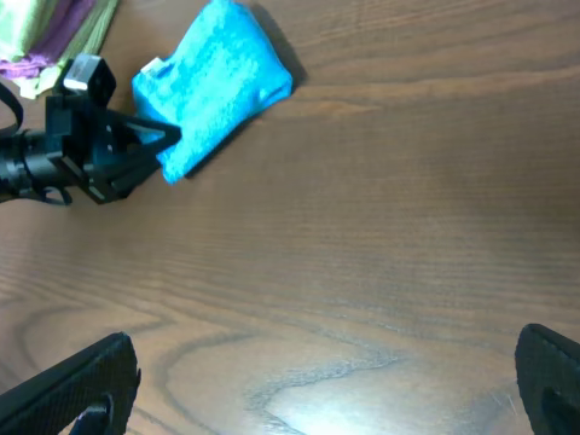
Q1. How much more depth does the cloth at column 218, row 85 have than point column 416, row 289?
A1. 4.2 inches

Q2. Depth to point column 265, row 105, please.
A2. 14.0 inches

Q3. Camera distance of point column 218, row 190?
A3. 14.0 inches

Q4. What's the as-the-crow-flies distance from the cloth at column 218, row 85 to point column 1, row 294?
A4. 14.0 inches

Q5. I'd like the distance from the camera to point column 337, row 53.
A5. 13.3 inches

